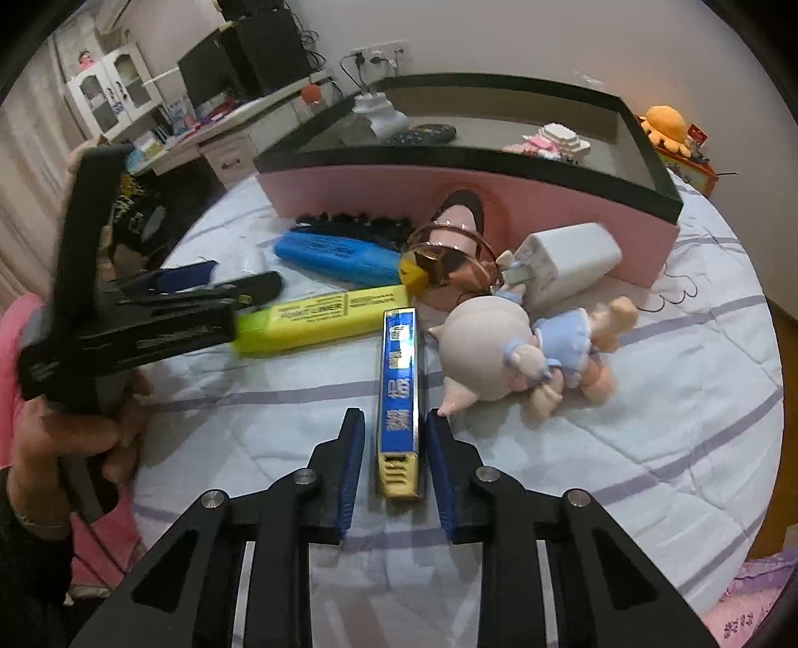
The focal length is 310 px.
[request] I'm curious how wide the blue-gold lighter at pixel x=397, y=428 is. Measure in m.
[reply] The blue-gold lighter at pixel x=397, y=428 measures 0.015 meters across.
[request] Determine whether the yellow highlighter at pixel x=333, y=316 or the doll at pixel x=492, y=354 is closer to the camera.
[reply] In the depth comparison of the yellow highlighter at pixel x=333, y=316 and the doll at pixel x=492, y=354, the closer one is the doll.
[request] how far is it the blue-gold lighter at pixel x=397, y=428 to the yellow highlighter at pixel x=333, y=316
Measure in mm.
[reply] From the blue-gold lighter at pixel x=397, y=428 to the yellow highlighter at pixel x=333, y=316 it is 67 millimeters.
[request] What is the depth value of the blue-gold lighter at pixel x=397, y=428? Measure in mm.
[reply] Relative to the camera, the blue-gold lighter at pixel x=397, y=428 sits at a depth of 106 millimeters.
